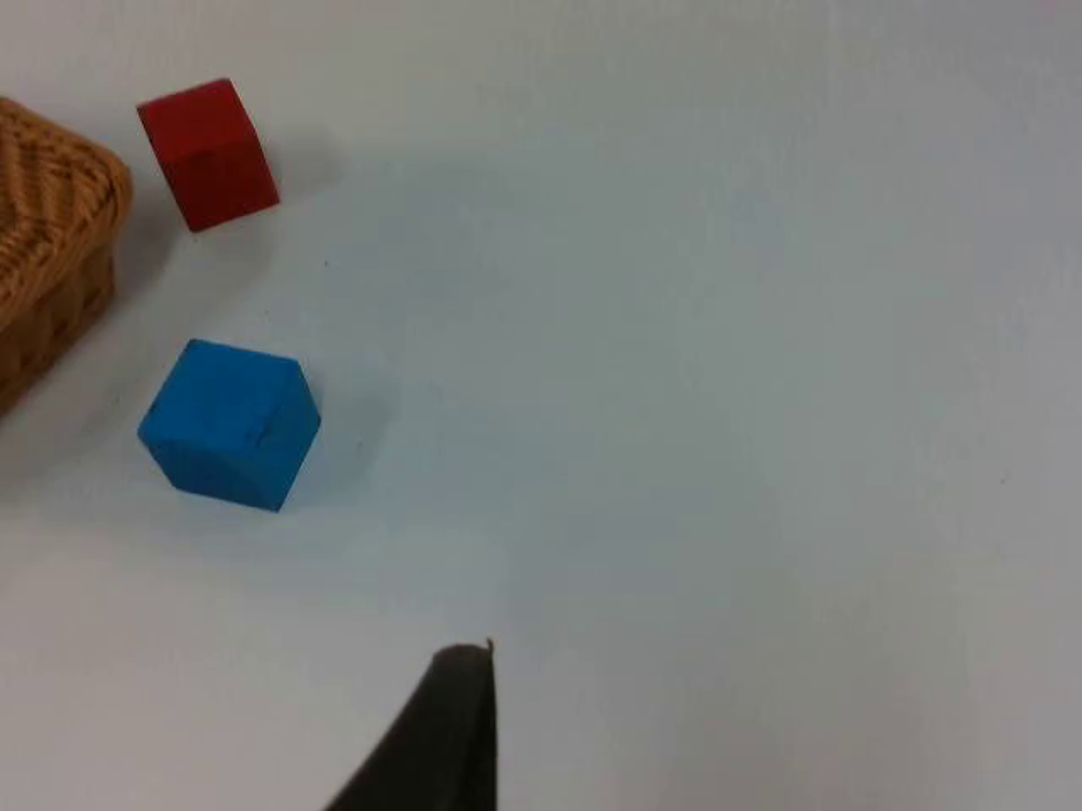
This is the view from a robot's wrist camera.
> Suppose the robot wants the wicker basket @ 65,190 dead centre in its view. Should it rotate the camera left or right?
left
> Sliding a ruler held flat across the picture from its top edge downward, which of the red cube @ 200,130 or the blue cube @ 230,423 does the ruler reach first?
the red cube
